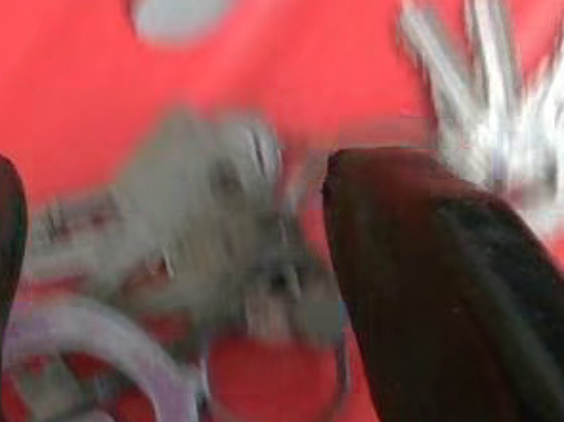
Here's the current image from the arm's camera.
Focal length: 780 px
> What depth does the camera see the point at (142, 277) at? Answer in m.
roughly 0.13 m
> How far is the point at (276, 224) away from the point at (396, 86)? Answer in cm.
roughly 3 cm
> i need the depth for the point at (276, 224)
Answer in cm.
roughly 13 cm
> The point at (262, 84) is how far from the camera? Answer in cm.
roughly 14 cm
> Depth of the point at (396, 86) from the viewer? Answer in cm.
roughly 13 cm
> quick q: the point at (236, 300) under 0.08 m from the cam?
no
